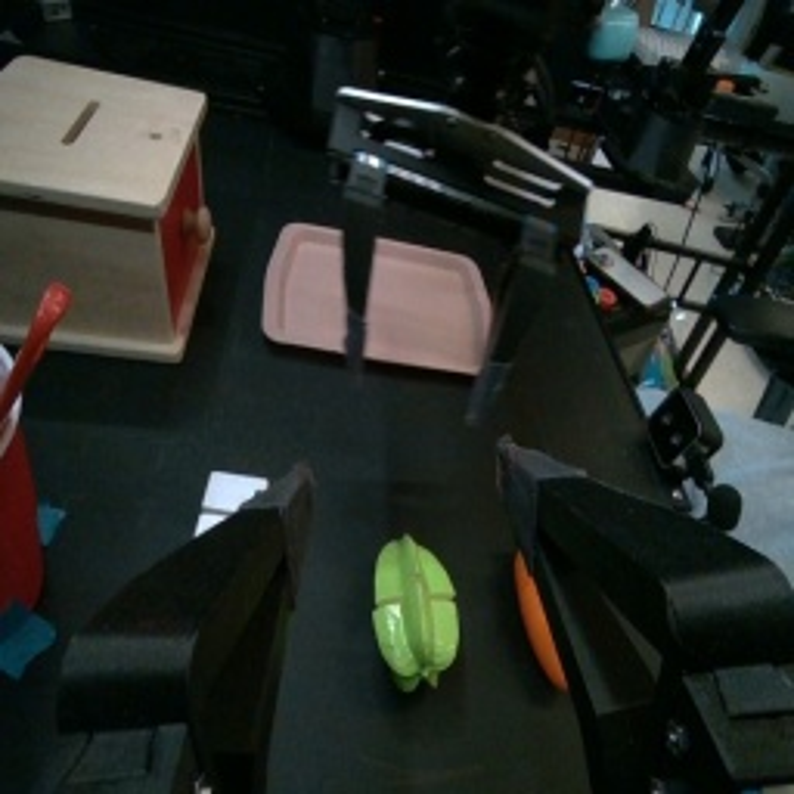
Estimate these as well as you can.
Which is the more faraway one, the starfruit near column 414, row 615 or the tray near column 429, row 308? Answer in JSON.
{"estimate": "tray"}

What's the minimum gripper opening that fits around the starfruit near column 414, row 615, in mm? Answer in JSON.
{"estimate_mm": 48}

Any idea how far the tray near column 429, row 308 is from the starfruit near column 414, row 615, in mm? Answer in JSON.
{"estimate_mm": 271}

